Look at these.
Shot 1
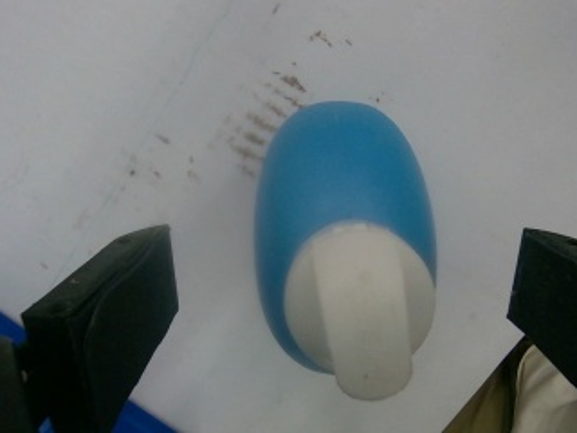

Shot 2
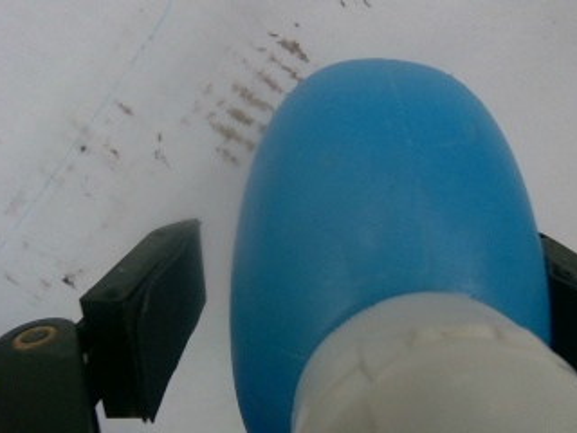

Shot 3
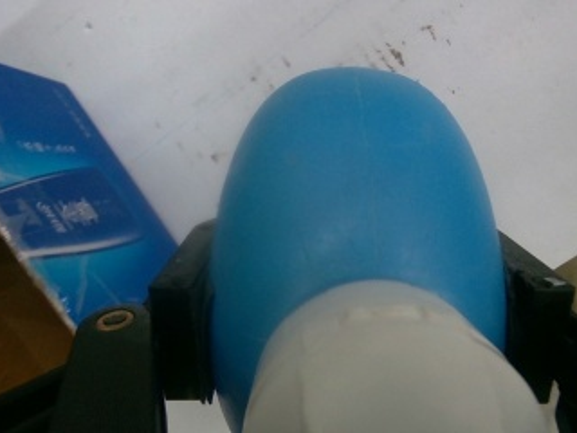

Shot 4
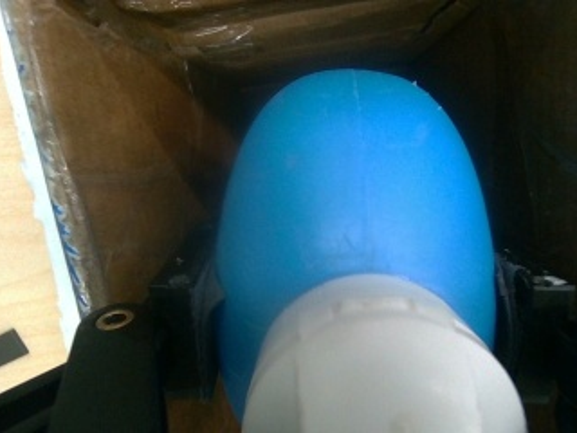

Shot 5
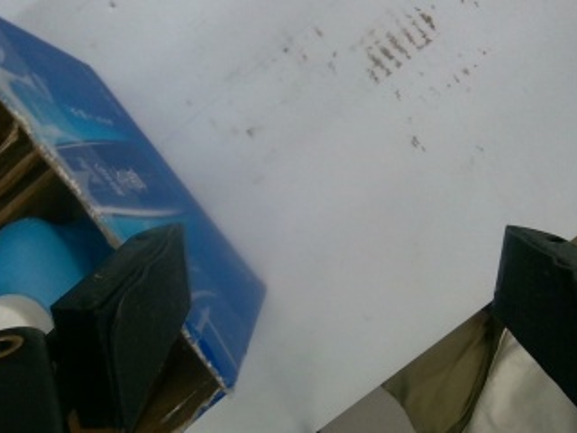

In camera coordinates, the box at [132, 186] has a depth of 24 centimetres.
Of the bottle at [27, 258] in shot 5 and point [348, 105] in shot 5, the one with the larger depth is point [348, 105] in shot 5.
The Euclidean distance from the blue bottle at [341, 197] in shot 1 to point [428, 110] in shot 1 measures 20 centimetres.
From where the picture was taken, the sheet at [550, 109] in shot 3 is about 33 centimetres away.
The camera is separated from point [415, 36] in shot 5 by 33 centimetres.
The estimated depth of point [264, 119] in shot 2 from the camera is 21 centimetres.
